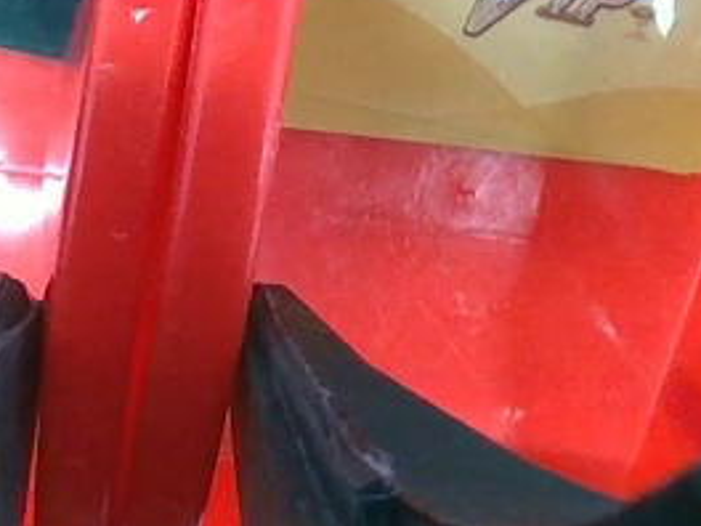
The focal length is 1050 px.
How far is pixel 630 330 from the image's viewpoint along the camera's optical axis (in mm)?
237

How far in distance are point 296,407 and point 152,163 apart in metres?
0.04

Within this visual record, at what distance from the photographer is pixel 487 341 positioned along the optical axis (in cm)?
23.1

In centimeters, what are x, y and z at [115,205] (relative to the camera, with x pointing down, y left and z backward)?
(-0.6, 2.7, -11.7)

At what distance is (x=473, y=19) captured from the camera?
7.65 inches

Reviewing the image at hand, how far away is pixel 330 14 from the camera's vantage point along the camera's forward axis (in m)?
0.19

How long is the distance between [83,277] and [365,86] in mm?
91

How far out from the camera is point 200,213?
4.63 inches

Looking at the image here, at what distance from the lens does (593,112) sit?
20.8 centimetres

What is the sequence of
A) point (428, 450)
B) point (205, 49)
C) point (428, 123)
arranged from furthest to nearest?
point (428, 123)
point (205, 49)
point (428, 450)

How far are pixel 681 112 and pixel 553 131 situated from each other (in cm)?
2.5

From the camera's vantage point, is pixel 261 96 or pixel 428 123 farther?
pixel 428 123

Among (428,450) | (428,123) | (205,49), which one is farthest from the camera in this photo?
(428,123)

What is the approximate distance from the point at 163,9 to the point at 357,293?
115 mm

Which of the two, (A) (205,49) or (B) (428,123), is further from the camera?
(B) (428,123)

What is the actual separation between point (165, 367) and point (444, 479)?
0.175 feet

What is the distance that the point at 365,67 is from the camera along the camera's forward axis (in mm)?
195

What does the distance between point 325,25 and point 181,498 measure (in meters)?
0.10

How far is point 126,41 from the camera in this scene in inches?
4.33

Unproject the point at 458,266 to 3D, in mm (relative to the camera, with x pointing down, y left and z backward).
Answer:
(1, -21, -220)

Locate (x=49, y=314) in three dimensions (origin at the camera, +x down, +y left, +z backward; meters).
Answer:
(0.007, 0.037, -0.124)

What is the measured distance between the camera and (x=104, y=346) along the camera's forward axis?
123 mm
